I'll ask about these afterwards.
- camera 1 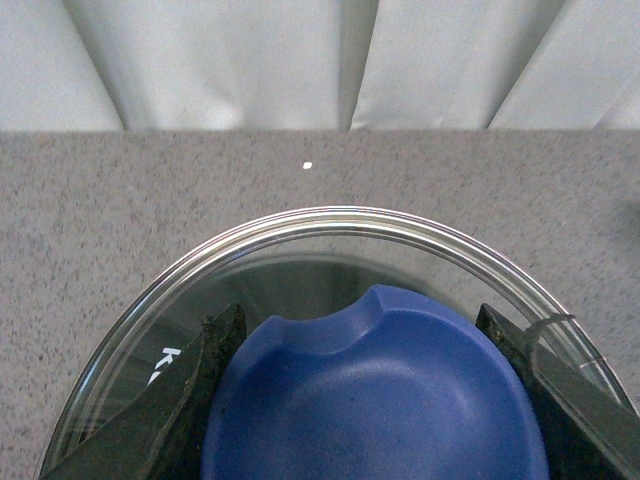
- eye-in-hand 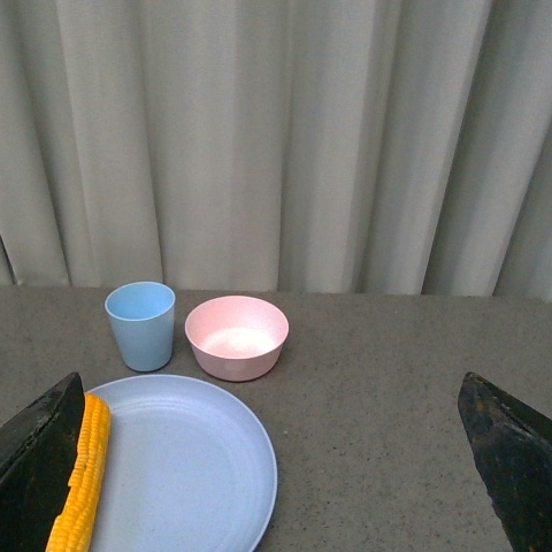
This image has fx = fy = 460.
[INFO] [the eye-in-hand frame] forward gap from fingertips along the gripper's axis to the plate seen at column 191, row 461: 0.203 m
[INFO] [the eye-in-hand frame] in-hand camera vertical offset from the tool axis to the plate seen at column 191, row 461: 0.282 m down
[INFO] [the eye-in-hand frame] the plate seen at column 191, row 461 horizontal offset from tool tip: 0.039 m left
